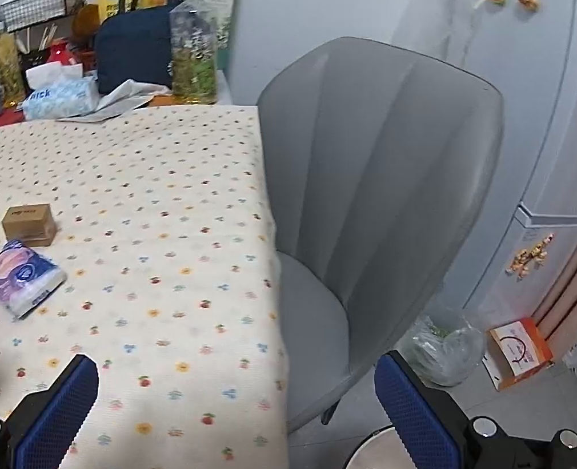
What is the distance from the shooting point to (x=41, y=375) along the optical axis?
0.561 feet

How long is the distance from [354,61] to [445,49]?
63.4 centimetres

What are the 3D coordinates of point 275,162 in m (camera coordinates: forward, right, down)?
(0.678, -0.024, -0.140)

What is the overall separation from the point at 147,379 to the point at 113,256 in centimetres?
12.3

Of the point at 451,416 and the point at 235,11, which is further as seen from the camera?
the point at 235,11

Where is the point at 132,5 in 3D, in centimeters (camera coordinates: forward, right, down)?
(60.7, -32.4, -52.4)

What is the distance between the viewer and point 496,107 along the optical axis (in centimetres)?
40.3

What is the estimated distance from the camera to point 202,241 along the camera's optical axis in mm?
297

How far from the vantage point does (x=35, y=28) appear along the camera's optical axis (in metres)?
0.626

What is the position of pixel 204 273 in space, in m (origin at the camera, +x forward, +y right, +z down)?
(0.268, -0.065, 0.030)

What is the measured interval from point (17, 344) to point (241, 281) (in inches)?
7.01

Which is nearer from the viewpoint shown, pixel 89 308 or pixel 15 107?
pixel 89 308

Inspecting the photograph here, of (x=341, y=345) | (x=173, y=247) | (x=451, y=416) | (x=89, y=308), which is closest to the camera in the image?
(x=451, y=416)

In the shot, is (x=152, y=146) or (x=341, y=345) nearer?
(x=152, y=146)

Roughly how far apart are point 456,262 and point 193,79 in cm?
95.6

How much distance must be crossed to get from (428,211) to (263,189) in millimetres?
225

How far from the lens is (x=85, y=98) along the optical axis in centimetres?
51.3

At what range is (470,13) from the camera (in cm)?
78.0

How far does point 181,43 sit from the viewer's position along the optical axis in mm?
530

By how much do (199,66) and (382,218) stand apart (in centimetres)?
40.8

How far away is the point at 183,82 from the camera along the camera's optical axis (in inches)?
22.61

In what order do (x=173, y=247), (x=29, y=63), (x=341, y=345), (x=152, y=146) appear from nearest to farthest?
(x=173, y=247) → (x=152, y=146) → (x=341, y=345) → (x=29, y=63)

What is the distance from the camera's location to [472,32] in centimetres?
79.6
